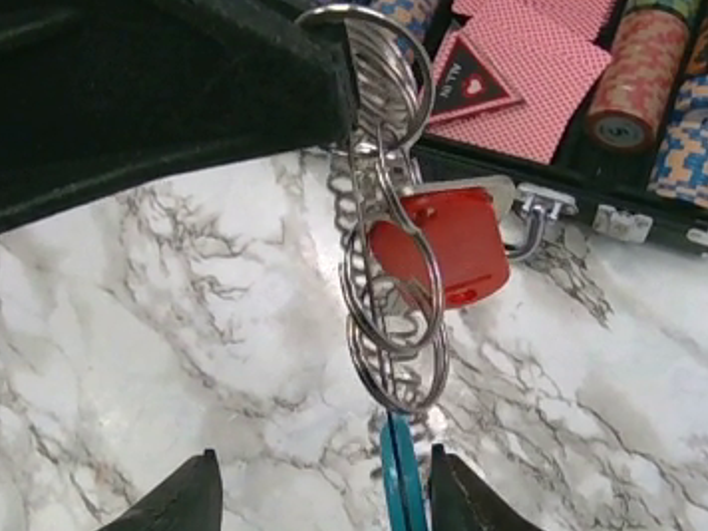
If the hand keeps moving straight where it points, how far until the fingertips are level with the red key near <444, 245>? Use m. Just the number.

0.023

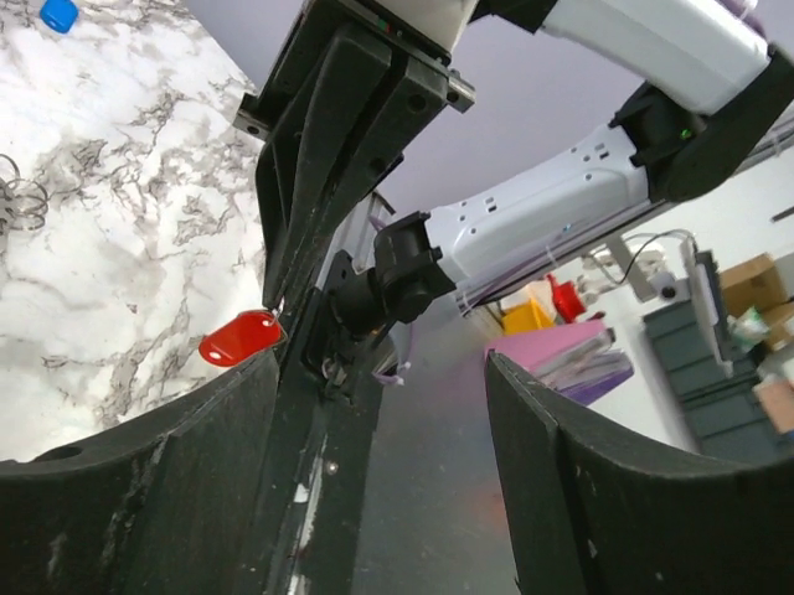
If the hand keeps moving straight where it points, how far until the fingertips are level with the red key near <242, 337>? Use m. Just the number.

0.057

